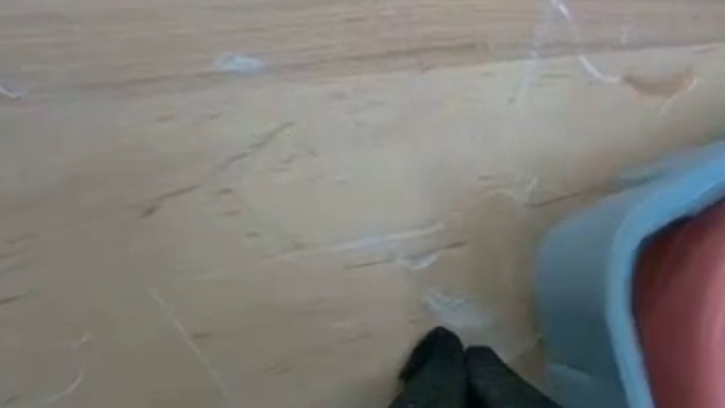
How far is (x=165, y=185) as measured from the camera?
0.286 ft

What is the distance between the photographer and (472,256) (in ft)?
0.35

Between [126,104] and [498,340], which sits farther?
[498,340]

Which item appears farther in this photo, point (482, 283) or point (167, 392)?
point (482, 283)

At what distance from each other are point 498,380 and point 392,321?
0.81 inches

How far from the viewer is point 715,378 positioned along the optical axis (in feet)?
0.32

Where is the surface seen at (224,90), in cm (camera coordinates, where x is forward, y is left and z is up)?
(9.1, 1.9, 1.5)

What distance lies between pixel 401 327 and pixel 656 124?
2.58 inches

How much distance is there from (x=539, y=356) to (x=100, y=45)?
0.08 metres

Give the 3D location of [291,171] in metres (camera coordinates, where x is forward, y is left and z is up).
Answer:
(0.095, 0.010, 0.004)

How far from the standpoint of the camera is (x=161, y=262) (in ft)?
0.28

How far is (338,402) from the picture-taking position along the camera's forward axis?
97mm

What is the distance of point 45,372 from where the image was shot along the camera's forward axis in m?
0.08

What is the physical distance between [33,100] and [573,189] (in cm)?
8.6

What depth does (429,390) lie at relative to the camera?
84mm

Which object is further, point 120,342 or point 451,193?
point 451,193

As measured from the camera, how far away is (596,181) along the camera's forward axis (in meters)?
0.12

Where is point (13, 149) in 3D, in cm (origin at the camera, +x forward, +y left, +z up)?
(8.0, 4.1, 0.6)

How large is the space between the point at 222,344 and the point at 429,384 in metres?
0.03

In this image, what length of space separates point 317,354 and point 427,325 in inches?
0.75

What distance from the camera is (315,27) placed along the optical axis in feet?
0.32
